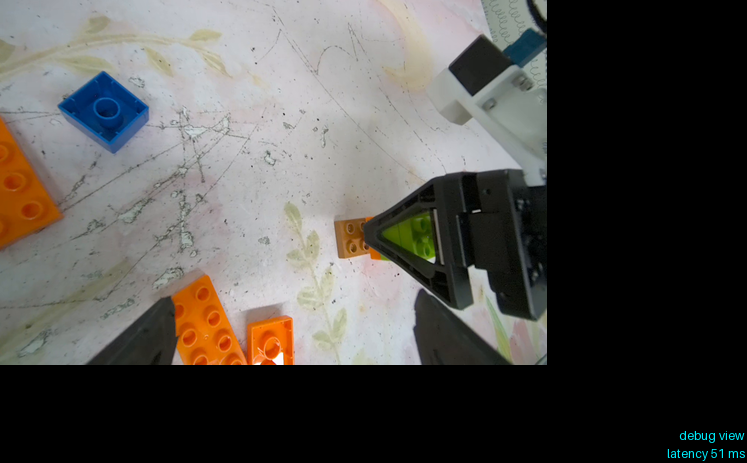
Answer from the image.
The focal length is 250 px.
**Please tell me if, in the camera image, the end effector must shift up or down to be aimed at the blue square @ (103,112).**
up

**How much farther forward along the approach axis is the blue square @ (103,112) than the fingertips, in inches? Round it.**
4 in

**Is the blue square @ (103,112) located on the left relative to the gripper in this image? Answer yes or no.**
yes

